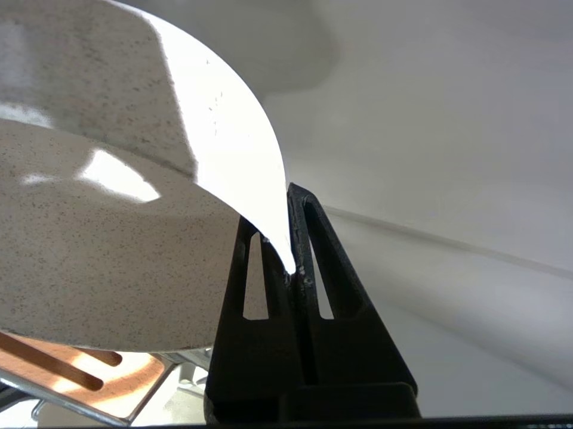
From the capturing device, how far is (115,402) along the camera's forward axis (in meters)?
0.221

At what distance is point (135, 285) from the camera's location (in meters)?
0.166

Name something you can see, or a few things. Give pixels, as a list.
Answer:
- plate (49,226)

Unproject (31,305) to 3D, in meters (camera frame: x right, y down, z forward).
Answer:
(-0.103, 0.037, 0.147)

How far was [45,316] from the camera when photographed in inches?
5.87

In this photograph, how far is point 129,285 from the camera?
0.166m

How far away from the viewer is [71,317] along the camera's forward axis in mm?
154

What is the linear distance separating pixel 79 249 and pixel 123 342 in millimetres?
44

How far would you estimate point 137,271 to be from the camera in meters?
0.168

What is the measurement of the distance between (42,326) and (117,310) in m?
0.029

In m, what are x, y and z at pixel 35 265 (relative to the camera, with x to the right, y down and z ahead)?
(-0.103, 0.021, 0.151)

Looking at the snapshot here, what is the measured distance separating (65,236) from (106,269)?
0.022 meters

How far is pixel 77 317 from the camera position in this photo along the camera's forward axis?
15.5cm

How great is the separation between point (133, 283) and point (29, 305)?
4.1 centimetres

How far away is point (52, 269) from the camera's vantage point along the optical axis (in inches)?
6.08
